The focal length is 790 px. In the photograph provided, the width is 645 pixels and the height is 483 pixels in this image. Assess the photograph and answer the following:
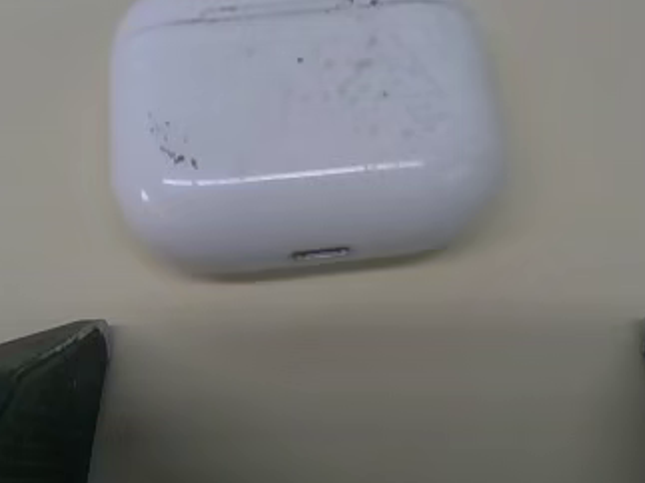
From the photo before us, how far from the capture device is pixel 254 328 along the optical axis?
103mm

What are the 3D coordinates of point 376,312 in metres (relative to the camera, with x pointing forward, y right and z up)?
(0.103, 0.007, -0.009)

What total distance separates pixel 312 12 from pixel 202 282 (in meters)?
0.04

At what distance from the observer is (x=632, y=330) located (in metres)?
0.10

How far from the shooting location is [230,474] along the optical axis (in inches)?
3.76

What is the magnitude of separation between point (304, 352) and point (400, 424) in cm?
1.5

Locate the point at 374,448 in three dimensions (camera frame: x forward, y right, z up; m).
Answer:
(0.097, 0.007, -0.026)

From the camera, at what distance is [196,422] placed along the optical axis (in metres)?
0.10

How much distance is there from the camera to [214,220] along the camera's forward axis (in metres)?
0.09

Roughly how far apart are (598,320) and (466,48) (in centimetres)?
3.9

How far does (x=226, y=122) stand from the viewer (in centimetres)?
9.2

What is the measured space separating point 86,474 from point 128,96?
44mm

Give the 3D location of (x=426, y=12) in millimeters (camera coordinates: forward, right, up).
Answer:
(99, 13, 28)

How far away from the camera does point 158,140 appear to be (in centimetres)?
9.2

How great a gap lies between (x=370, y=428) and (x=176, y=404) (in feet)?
0.08

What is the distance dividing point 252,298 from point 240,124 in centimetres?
2.4

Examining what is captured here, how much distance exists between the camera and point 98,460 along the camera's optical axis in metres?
0.10

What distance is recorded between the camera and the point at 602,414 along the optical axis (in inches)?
3.88
